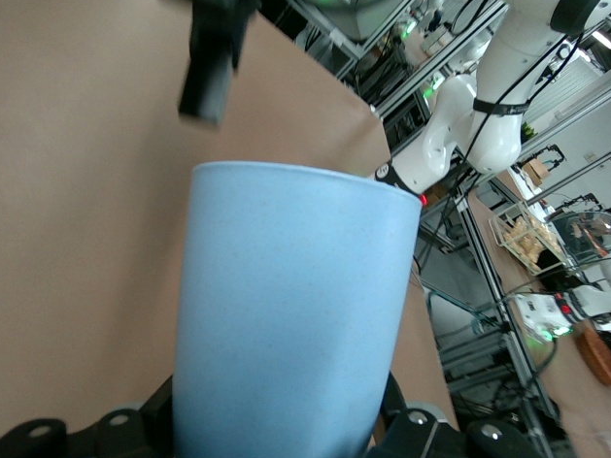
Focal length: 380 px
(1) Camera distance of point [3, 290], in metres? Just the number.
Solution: 0.39
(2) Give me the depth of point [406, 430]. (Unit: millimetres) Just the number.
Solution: 104
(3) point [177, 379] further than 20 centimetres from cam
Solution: No
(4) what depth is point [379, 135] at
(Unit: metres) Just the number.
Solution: 1.44
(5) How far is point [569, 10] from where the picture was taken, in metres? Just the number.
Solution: 0.51
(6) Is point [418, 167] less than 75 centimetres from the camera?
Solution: No
